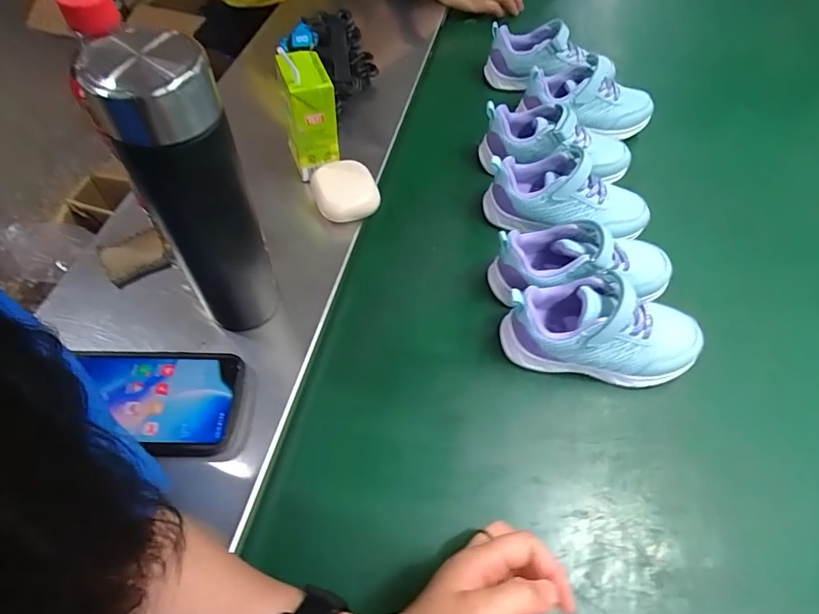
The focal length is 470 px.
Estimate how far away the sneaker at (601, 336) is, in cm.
41.4
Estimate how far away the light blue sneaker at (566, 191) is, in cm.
49.9
